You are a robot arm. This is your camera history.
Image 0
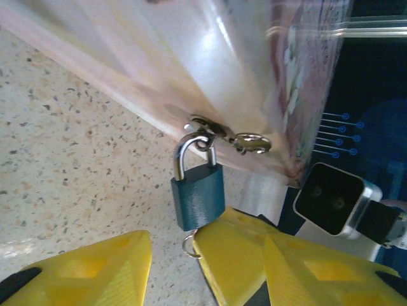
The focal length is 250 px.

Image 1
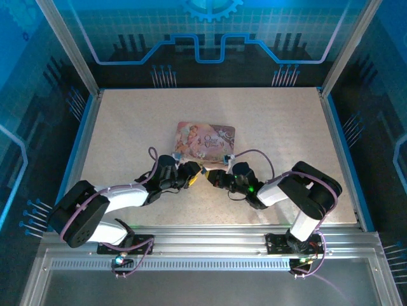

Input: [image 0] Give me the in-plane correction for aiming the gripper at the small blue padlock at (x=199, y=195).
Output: Left 0.4 centimeters, then up 0.8 centimeters.
